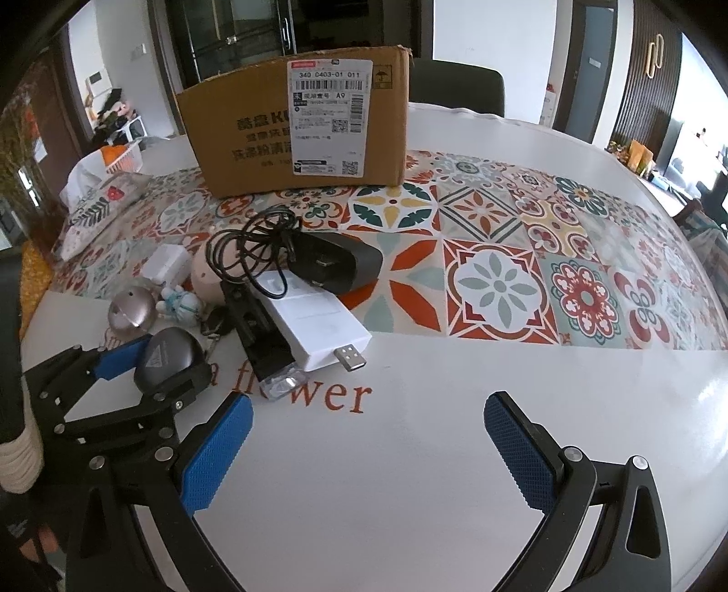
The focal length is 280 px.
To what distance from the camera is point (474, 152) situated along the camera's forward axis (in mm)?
344

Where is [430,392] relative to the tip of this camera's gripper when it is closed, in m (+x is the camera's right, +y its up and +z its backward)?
(0.036, -0.011, -0.032)

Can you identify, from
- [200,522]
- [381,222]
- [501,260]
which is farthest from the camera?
[381,222]

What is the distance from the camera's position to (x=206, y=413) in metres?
0.156

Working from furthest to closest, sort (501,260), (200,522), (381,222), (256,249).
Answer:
(381,222)
(501,260)
(256,249)
(200,522)

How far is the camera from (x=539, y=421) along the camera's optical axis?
5.69 inches

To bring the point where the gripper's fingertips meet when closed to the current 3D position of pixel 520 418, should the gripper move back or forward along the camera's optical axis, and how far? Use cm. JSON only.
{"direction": "back", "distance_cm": 4.5}

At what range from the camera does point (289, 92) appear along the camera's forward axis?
186 millimetres

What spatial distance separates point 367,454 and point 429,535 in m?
0.061

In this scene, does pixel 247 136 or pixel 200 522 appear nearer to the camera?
pixel 200 522

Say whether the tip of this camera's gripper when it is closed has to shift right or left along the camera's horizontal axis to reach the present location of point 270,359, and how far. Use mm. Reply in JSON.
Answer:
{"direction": "left", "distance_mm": 57}

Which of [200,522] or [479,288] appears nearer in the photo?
[200,522]

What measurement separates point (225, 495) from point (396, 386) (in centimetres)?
12.8

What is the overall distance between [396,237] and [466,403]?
5.84 inches

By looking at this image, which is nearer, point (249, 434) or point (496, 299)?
point (249, 434)

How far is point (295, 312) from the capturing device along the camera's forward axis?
0.153 meters

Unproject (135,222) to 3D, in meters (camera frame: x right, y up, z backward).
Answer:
(-0.360, 0.142, -0.305)

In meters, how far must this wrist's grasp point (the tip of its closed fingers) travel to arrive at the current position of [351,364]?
0.022

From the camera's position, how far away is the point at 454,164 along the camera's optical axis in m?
0.318

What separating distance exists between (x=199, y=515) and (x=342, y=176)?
0.317 m

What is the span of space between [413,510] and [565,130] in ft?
13.246

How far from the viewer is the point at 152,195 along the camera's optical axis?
34.8 cm

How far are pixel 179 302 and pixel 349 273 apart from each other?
0.130 metres

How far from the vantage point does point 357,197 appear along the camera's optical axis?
273 millimetres

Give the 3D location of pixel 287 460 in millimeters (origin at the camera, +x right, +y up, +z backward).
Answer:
(-46, -84, -142)

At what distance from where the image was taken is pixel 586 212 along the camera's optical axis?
26.8 centimetres

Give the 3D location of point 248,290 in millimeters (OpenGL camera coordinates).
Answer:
(-70, 14, -154)
